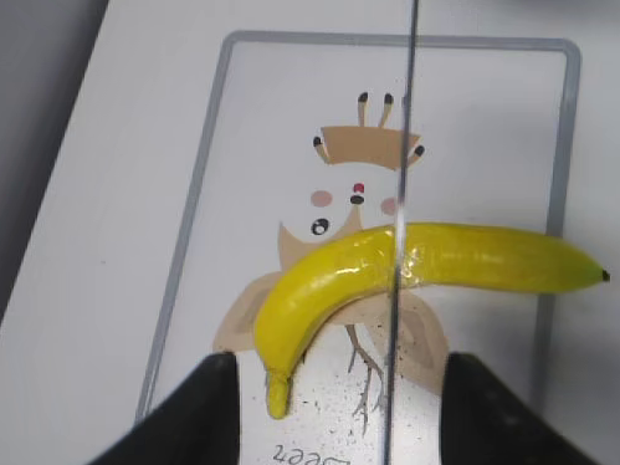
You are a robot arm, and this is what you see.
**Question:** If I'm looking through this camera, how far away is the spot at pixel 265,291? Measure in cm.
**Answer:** 35.8

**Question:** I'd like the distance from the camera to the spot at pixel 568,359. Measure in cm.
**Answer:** 31.1

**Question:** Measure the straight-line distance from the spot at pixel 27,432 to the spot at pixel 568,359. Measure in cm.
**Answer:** 32.4

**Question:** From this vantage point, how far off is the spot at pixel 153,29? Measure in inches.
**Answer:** 16.7

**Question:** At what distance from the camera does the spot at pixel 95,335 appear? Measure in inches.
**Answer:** 15.4

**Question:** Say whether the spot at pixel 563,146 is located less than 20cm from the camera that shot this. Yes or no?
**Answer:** No.

